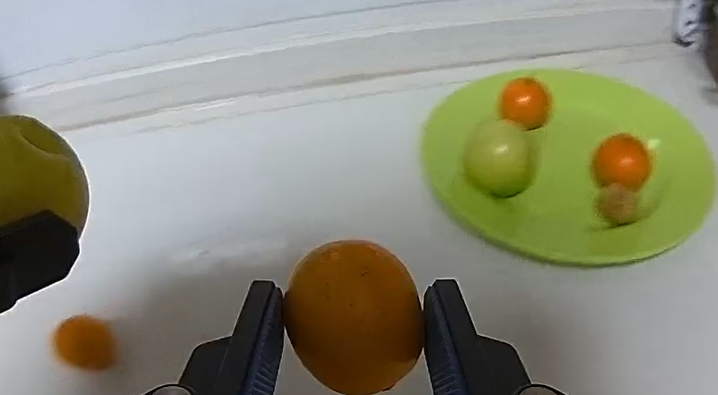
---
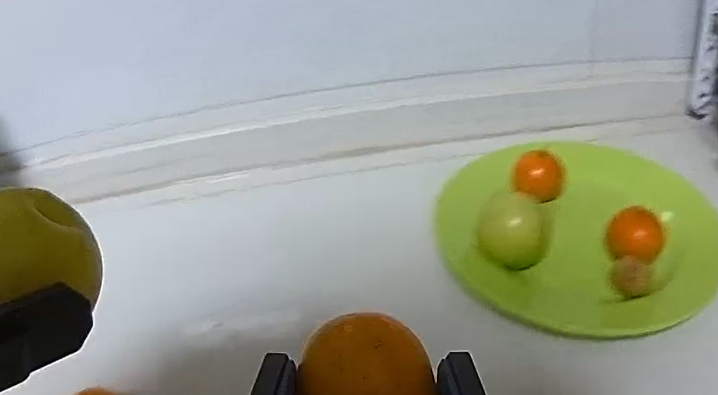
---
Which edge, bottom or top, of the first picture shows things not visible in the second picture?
bottom
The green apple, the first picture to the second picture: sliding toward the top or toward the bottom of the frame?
toward the bottom
